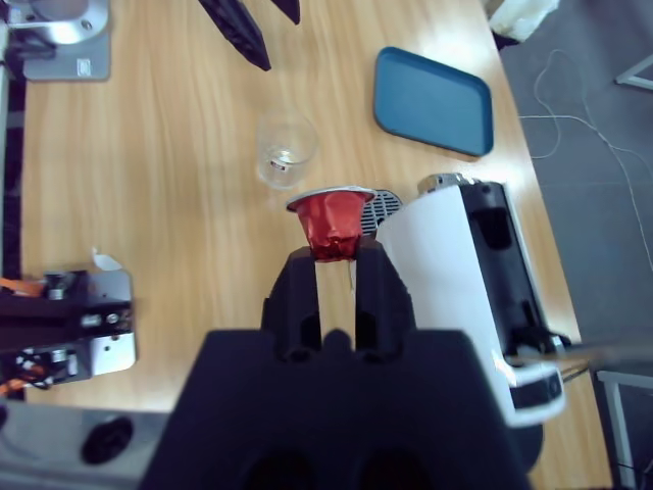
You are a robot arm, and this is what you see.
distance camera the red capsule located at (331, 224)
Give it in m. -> approximately 0.108m
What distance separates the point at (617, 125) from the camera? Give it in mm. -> approximately 1969mm
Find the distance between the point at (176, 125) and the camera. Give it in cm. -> approximately 40.4cm
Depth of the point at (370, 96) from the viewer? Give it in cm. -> approximately 50.6cm
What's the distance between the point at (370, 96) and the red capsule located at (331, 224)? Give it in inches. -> approximately 18.9in
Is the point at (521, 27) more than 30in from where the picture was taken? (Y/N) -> Y
